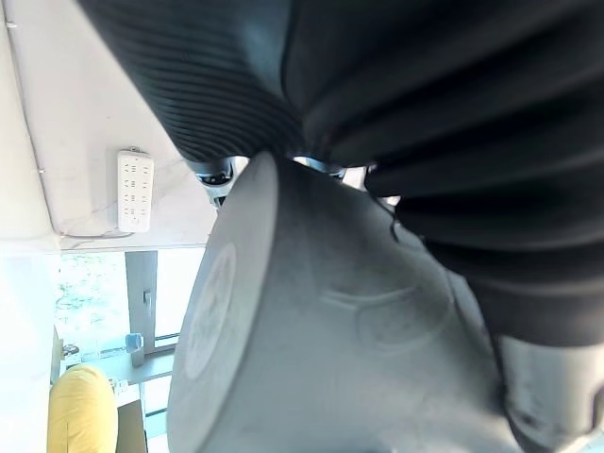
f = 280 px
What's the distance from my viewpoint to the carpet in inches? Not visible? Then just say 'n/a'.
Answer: n/a
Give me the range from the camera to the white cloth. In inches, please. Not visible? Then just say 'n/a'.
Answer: n/a
